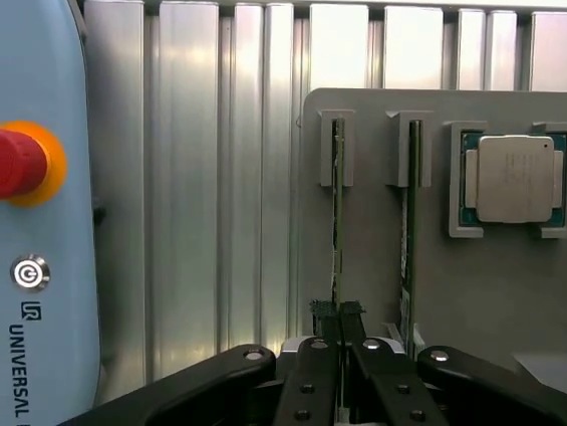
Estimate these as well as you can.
Could you work out the distance between the slatted table near column 200, row 195 and the grey holder near column 482, row 285? I need it in inches. Answer in JSON. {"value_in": 6.3}
the square silver processor near column 514, row 178 how wide
I need it in inches. Answer in JSON. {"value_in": 1.5}
Which of these is closer to the viewer: the teach pendant near column 35, row 195 or the grey holder near column 482, row 285? Answer in JSON. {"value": "teach pendant"}
Along the viewing direction, how far away is the square silver processor near column 514, row 178? I need it in inches. Answer in JSON. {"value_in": 7.6}
